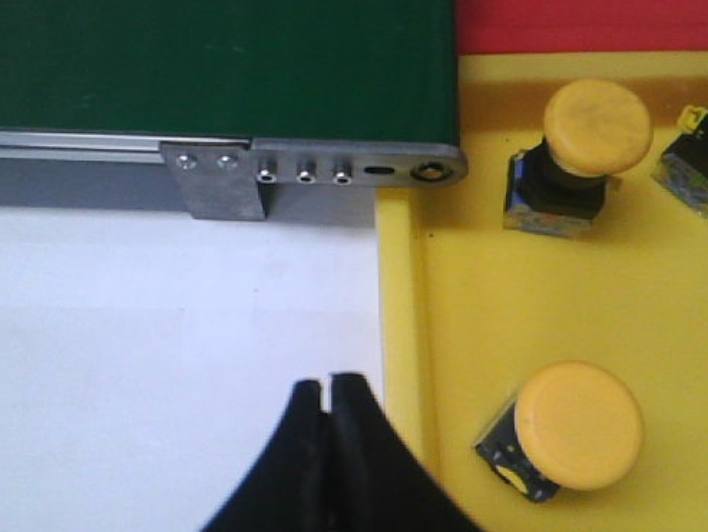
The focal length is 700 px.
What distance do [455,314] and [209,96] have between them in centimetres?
13.7

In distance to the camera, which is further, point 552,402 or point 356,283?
point 356,283

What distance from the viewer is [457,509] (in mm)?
78

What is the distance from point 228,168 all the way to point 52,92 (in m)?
0.07

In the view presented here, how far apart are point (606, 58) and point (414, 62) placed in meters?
0.10

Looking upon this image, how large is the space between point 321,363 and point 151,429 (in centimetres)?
7.5

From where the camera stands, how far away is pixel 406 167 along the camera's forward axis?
264 mm

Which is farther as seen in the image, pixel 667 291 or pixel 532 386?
pixel 667 291

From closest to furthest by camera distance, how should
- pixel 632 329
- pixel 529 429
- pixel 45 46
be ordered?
pixel 529 429
pixel 45 46
pixel 632 329

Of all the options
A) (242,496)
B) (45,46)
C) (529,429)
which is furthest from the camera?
(45,46)

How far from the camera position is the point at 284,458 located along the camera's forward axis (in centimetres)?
8.8

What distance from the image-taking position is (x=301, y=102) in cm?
26.1

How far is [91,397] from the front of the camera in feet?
0.96

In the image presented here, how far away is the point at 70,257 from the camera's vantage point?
0.31m

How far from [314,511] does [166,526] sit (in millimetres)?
224

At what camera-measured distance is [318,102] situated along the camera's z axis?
261mm

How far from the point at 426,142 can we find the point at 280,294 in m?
0.10

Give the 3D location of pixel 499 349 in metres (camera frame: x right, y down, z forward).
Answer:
(0.061, 0.035, 0.303)

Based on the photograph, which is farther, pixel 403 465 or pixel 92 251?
pixel 92 251

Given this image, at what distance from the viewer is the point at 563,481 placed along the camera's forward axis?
216 millimetres

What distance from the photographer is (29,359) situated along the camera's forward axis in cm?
29.8

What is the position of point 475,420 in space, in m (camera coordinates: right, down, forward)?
(0.049, 0.063, 0.293)

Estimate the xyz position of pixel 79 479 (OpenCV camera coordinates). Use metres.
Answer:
(-0.110, 0.085, 0.283)
